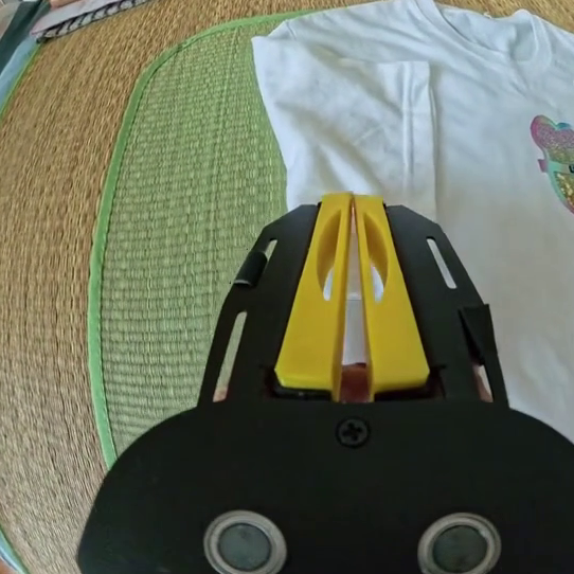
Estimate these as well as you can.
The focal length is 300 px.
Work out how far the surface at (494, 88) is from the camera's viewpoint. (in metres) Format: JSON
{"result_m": 0.210}

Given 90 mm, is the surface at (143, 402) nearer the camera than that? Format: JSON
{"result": false}

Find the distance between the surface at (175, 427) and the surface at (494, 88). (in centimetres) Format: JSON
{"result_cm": 36.7}

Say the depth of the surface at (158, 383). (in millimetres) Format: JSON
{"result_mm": 214}

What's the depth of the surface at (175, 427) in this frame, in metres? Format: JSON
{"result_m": 0.061}

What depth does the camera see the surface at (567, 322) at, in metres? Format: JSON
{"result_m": 0.175}

